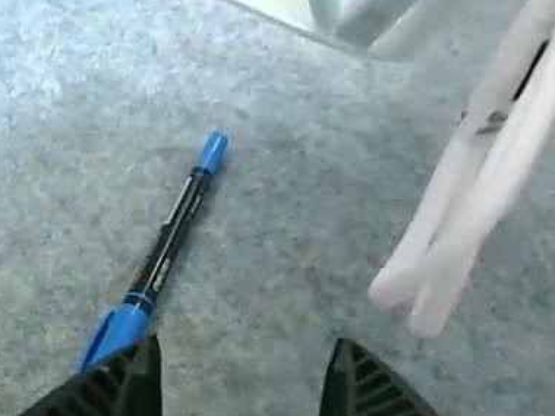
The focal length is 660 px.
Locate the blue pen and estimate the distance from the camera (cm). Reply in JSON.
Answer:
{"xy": [167, 254], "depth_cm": 27.7}

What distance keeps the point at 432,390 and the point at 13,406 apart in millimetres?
162

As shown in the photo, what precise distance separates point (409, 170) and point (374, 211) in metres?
0.037

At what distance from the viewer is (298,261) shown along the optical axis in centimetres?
29.6

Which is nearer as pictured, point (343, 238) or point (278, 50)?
point (343, 238)

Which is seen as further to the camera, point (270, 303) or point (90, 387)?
point (270, 303)

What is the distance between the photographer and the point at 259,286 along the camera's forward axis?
283 mm

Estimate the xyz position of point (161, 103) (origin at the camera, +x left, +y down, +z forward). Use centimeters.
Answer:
(6.1, -5.5, 34.4)

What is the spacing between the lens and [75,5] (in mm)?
383

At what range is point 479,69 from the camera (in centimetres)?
41.7

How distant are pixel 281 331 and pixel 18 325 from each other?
105mm

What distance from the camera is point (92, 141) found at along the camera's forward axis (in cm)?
31.6

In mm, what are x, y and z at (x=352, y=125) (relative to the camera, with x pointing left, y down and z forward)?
(-40, -45, 362)

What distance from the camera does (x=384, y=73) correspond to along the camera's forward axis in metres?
0.395

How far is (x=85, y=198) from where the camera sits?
0.963 ft

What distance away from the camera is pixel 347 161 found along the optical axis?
13.51 inches

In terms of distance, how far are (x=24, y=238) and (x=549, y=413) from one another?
0.228 m

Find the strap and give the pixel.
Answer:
[489,156]

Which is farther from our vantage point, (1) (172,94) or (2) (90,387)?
(1) (172,94)
